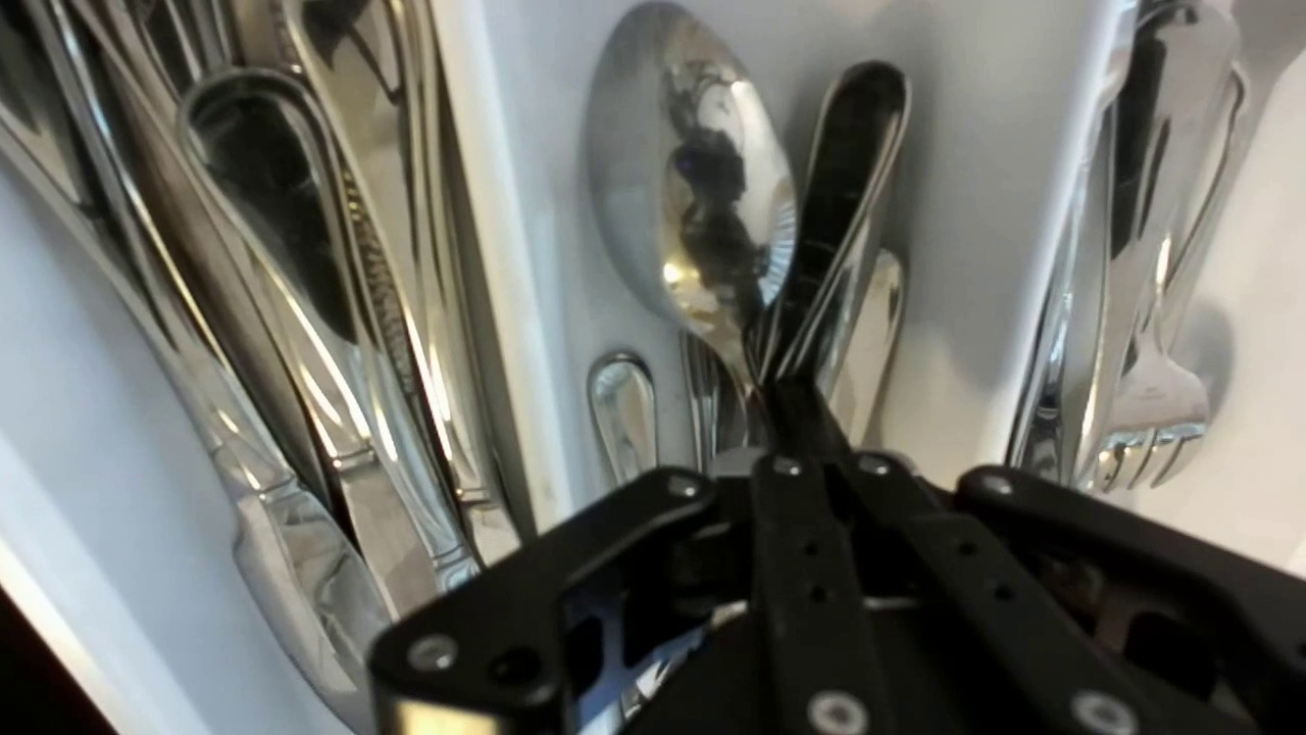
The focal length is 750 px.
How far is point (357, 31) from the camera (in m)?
0.120
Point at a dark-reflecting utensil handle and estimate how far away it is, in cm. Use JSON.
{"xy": [855, 132], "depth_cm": 14.2}
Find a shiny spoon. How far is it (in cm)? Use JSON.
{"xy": [703, 174], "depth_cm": 14.0}
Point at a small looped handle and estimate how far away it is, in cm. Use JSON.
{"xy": [624, 412], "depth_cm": 16.9}
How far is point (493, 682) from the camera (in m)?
0.086
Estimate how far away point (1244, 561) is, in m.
0.102
